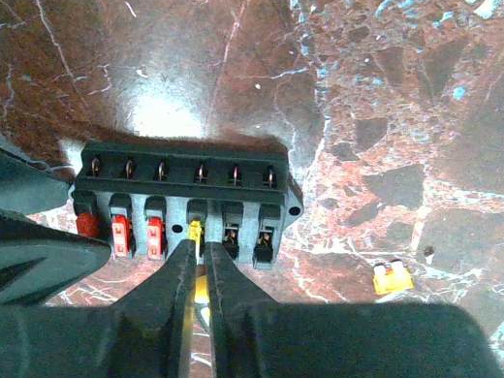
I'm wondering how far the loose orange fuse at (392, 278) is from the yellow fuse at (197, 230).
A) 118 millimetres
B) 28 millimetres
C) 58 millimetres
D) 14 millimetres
A

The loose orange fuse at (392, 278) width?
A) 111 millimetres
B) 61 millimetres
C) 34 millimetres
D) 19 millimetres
D

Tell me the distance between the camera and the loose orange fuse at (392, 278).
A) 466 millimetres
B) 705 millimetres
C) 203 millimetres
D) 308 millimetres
C

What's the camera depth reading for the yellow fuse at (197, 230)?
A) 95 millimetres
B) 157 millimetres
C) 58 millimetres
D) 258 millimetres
B

